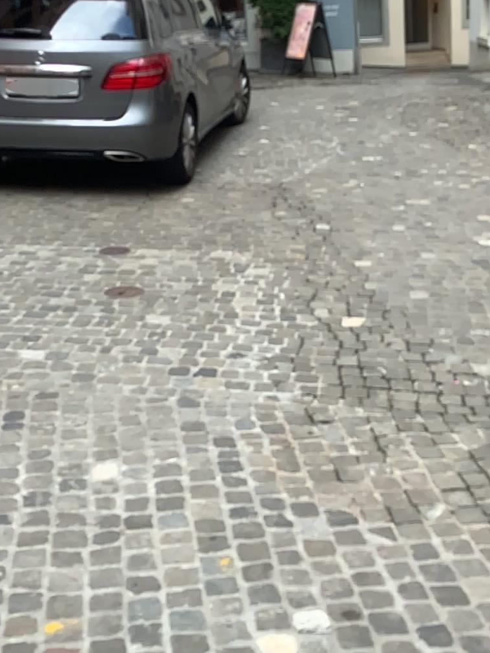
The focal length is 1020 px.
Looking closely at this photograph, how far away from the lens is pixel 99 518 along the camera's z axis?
3134 millimetres

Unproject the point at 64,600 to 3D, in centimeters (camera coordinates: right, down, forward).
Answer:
(-46, 71, 273)

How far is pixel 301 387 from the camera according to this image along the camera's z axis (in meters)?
4.11

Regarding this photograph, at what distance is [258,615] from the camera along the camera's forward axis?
2680 mm

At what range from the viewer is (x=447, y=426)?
381 cm

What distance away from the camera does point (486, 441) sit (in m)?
3.69

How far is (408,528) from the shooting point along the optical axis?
3.12 meters

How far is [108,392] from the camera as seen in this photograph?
4.03 metres

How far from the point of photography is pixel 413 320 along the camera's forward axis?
4830 mm

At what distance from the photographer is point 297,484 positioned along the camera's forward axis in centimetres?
337
